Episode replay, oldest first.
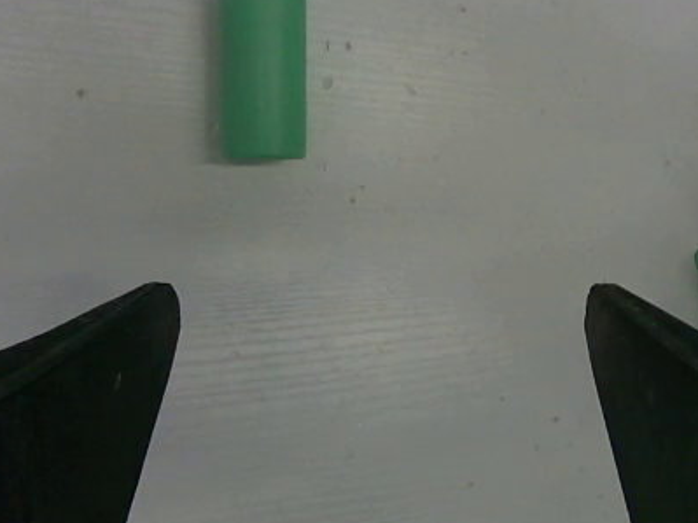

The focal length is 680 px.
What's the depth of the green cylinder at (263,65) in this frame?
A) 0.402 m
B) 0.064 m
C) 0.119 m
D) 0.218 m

D

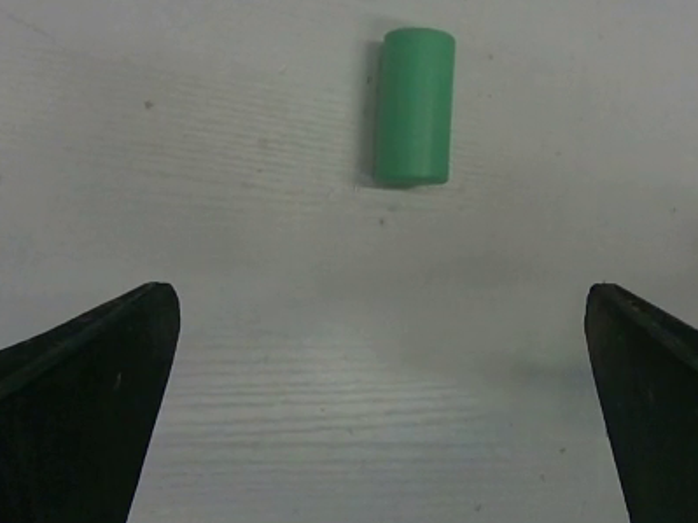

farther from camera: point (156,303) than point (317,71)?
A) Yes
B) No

B

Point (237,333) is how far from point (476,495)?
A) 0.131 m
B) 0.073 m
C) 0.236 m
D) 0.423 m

A

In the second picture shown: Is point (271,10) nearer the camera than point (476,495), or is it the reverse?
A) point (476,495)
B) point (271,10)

B

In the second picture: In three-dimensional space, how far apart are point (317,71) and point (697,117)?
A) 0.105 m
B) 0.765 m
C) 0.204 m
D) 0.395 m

C

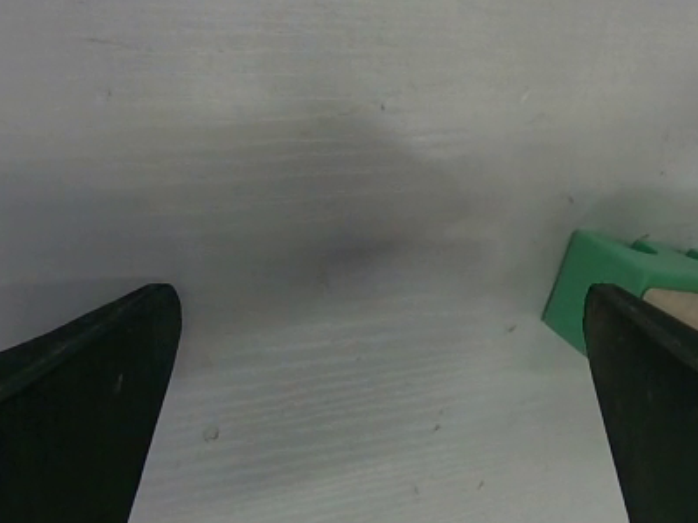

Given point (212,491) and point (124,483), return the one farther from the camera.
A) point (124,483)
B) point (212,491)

B

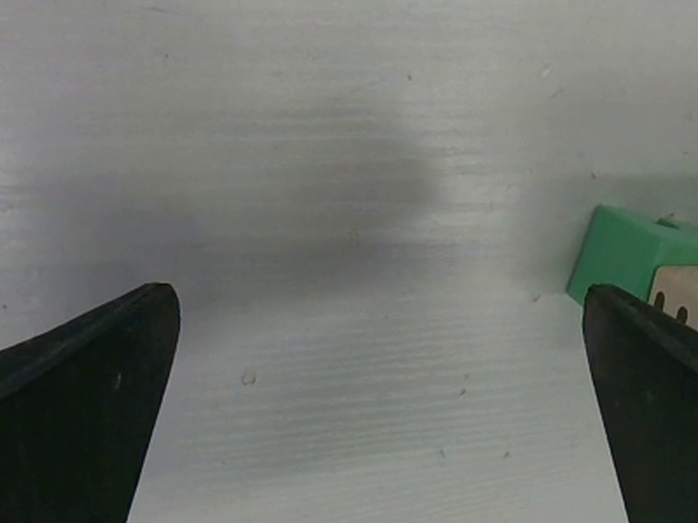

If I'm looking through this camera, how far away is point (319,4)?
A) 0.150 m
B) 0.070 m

A

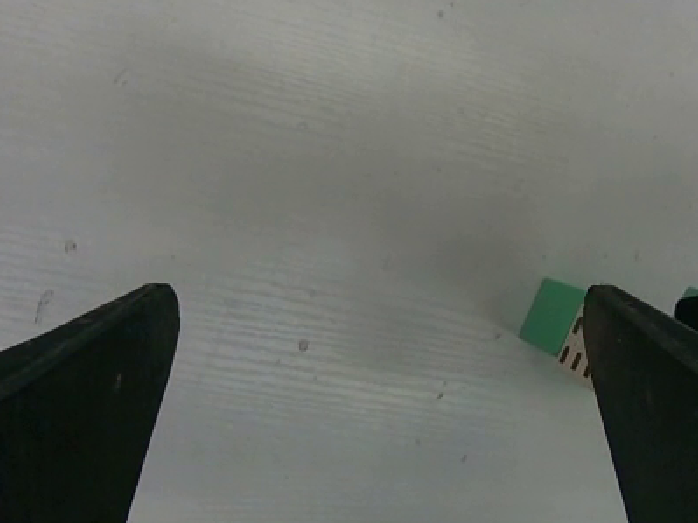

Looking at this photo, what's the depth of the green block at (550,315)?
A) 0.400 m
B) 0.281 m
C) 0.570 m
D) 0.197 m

B

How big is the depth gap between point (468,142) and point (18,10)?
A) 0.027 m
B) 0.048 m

B

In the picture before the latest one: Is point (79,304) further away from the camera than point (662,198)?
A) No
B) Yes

A

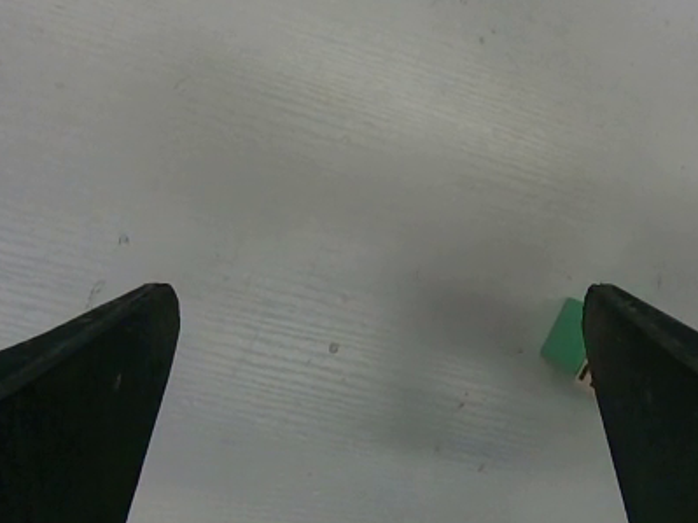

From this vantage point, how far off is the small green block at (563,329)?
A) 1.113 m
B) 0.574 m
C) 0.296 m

C

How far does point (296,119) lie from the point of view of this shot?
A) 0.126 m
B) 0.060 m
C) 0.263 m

C

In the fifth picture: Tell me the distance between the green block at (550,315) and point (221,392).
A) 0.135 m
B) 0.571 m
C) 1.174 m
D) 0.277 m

A

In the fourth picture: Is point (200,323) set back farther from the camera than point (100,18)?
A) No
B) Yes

B

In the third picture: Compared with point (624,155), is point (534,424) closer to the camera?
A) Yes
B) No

B

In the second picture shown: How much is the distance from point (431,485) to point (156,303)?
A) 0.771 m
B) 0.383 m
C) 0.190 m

C

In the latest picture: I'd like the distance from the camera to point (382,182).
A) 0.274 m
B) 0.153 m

A

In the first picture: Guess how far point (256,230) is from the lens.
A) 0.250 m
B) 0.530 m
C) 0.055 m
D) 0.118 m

A

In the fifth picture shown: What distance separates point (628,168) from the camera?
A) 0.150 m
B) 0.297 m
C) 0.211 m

B

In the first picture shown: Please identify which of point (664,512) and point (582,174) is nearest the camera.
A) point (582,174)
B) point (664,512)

B

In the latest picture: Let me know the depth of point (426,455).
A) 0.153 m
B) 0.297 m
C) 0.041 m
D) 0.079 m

B

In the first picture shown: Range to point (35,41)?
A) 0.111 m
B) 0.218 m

B

